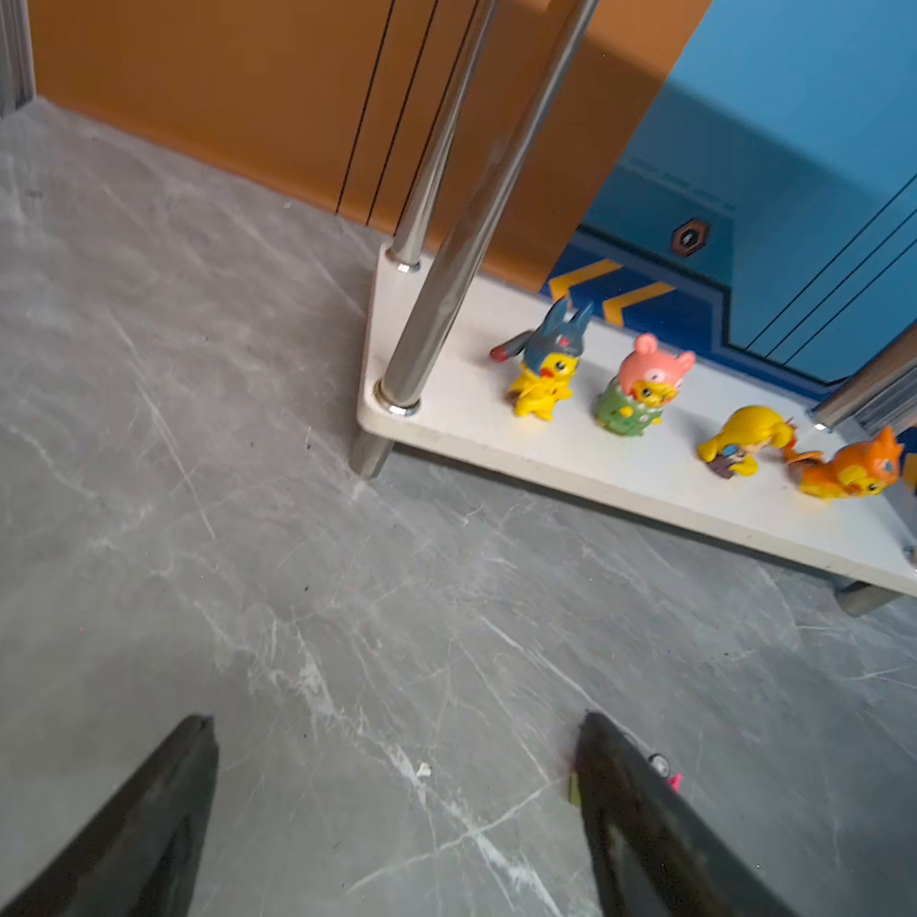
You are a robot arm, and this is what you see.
From the wrist camera view, is the hooded yellow figurine near (753, 428) on the gripper's left side? -> no
Along the approach axis, how far is the hooded yellow figurine near (753, 428) ahead of the jaws (mm)? Leave out the unit. -> 267
